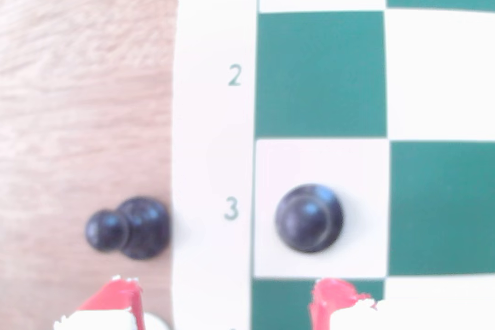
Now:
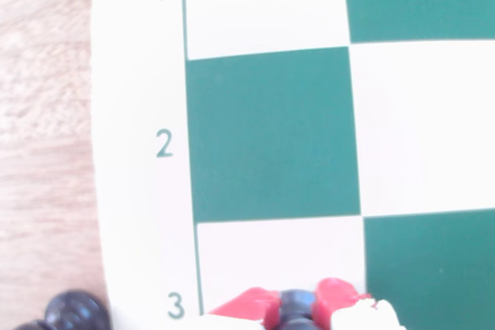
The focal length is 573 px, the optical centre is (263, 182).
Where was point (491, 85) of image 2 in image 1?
[491, 48]
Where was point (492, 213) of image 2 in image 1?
[491, 145]
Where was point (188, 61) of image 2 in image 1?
[259, 14]
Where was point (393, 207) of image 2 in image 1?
[413, 134]
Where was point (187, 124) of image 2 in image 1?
[255, 61]
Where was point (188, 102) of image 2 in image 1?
[256, 45]
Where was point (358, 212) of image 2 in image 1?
[385, 136]
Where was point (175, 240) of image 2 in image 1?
[236, 153]
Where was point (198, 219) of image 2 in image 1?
[257, 136]
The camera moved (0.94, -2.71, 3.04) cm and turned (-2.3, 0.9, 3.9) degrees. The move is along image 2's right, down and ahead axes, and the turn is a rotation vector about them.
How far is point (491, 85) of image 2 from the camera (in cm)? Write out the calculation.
In image 1: (491, 48)
Lens distortion: too large to triangulate
Estimated depth ≈ 11.5 cm
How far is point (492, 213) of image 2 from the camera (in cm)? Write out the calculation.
In image 1: (491, 145)
Lens distortion: too large to triangulate
Estimated depth ≈ 11.6 cm
